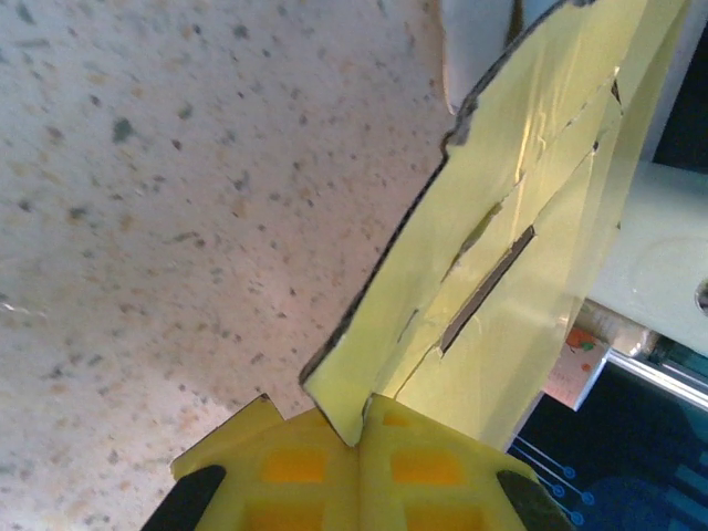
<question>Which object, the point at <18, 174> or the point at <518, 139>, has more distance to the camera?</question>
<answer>the point at <518, 139></answer>
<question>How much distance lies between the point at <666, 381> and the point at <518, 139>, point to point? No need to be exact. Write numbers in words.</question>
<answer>thirty-five inches</answer>
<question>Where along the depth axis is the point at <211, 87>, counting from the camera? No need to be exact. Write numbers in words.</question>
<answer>three inches</answer>
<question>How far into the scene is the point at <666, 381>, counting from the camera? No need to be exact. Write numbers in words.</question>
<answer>thirty inches</answer>
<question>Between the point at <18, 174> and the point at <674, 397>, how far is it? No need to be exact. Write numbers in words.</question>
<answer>thirty-eight inches</answer>
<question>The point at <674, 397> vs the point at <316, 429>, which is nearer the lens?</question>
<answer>the point at <316, 429></answer>
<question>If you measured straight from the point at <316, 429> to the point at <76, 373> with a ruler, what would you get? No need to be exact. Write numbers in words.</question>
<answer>two inches</answer>
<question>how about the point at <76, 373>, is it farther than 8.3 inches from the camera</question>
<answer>no</answer>
